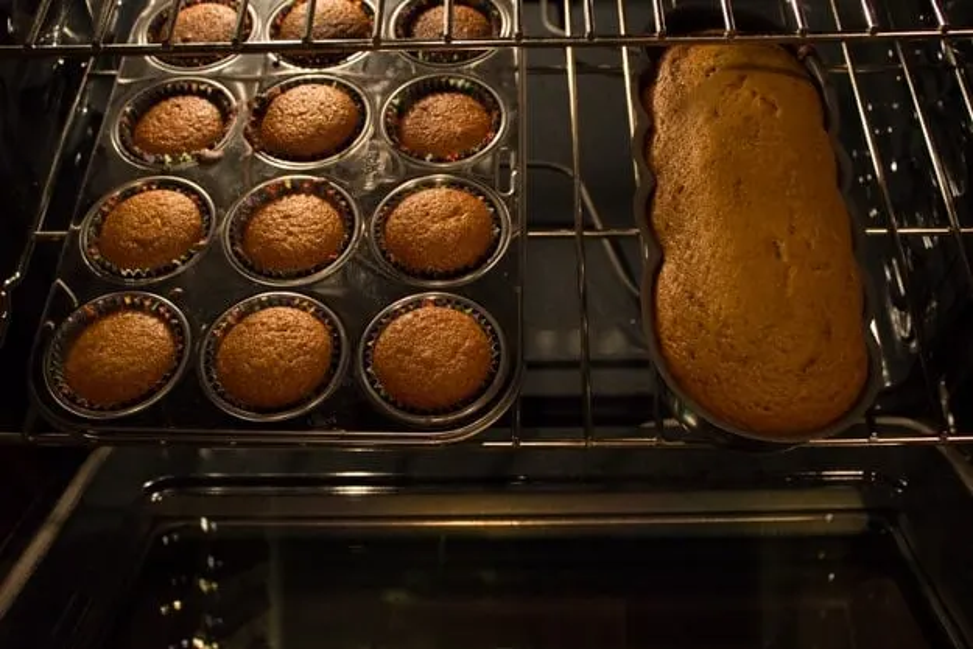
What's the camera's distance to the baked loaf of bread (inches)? Roughly 23.4 in.
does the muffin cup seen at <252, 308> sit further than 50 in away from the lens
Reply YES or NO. NO.
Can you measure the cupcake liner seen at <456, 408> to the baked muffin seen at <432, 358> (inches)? Straight line: 1.1 in.
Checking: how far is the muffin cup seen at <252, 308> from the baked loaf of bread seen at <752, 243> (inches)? Best guess: 10.0 in.
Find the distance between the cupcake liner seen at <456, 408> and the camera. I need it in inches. The cupcake liner seen at <456, 408> sits about 25.1 in away.
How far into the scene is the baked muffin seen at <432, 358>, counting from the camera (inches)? Around 25.5 in.
